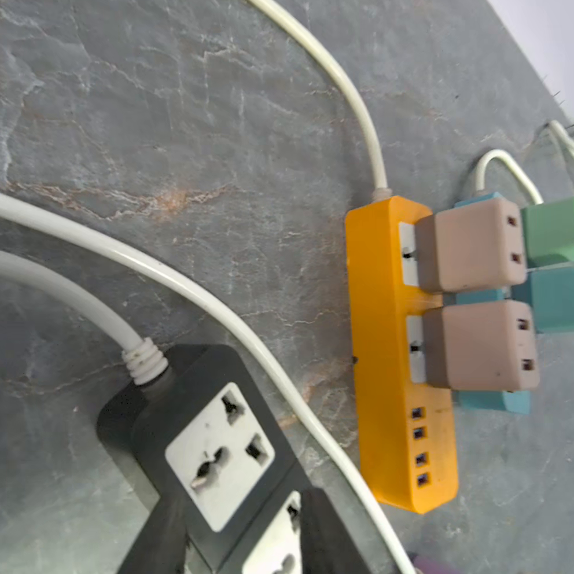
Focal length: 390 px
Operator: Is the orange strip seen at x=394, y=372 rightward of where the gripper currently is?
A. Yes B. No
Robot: A
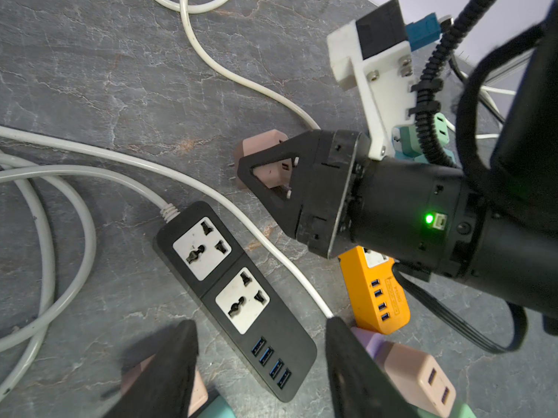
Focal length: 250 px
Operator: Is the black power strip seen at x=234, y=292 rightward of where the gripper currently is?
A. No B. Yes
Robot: A
